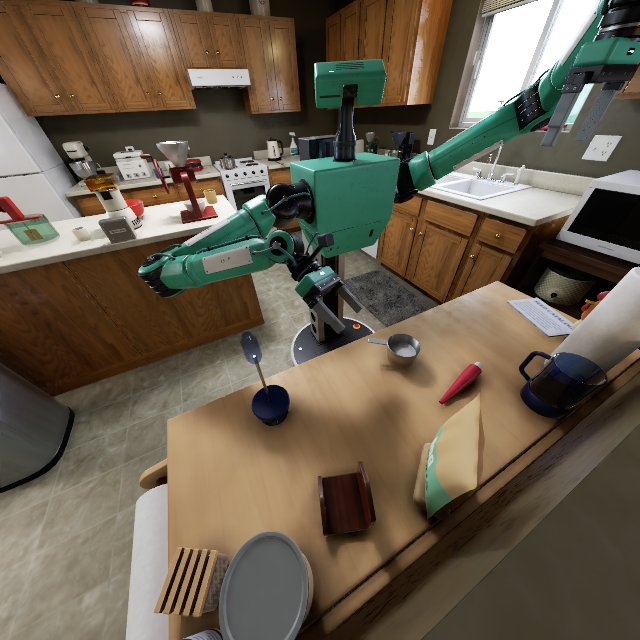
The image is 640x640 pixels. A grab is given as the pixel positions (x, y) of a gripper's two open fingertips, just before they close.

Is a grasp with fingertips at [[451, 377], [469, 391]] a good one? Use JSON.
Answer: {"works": true}

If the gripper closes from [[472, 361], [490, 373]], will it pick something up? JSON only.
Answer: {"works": false, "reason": "slips"}

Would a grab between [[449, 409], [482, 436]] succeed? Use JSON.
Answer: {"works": true}

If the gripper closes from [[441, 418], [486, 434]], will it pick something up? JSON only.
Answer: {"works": true}

